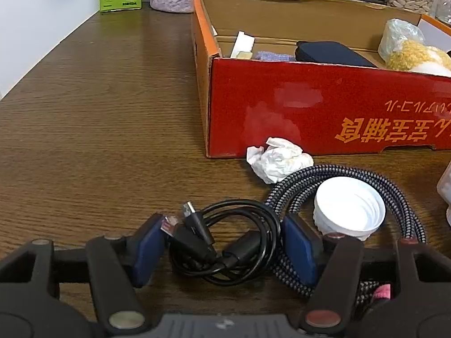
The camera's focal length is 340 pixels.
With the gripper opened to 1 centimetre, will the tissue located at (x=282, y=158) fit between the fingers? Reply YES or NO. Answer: NO
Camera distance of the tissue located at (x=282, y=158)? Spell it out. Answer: nineteen centimetres
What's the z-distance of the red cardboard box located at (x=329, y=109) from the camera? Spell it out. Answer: twenty centimetres
